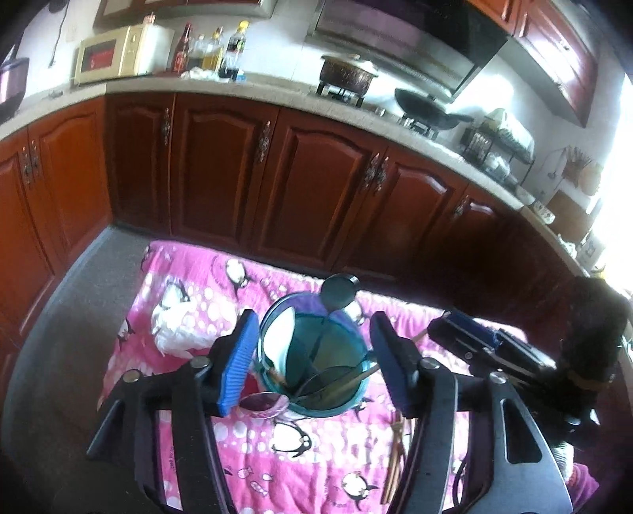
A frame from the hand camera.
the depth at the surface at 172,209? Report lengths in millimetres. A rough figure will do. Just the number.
954
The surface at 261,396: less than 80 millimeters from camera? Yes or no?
No.
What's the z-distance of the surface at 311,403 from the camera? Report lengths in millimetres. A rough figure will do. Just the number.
205
